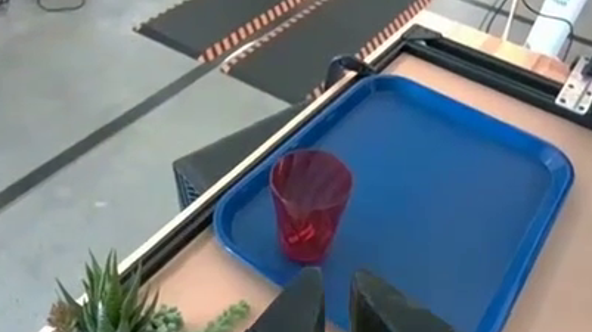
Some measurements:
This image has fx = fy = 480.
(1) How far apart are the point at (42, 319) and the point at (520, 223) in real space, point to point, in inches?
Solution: 56.3
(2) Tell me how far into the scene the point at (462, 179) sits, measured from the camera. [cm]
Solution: 71.1
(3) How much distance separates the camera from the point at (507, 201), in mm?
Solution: 683
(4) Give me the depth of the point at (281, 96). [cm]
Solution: 241.0
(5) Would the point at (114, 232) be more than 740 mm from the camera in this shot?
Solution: yes
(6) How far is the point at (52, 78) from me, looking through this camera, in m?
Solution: 2.417
